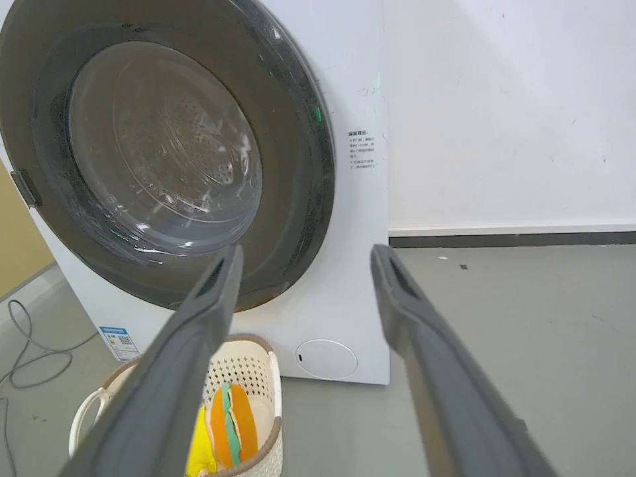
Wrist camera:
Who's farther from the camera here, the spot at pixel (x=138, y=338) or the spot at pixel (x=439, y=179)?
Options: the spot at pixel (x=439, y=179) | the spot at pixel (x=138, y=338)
the spot at pixel (x=439, y=179)
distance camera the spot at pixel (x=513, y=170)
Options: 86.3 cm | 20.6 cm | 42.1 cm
86.3 cm
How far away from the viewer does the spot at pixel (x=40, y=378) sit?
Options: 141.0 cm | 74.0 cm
74.0 cm
